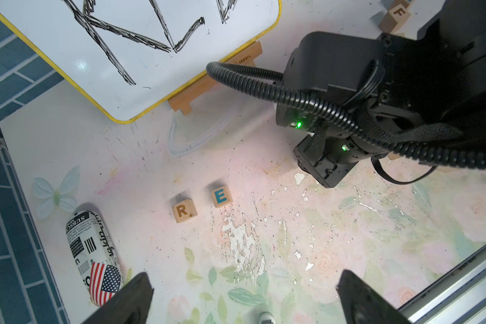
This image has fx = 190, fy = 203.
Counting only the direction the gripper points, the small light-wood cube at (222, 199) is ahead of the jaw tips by 20.5 centimeters.
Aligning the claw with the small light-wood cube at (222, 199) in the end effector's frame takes 3.7 centimeters to the left and 11.0 centimeters down.
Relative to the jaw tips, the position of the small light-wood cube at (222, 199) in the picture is higher.
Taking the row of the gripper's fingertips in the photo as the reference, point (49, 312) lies below it.
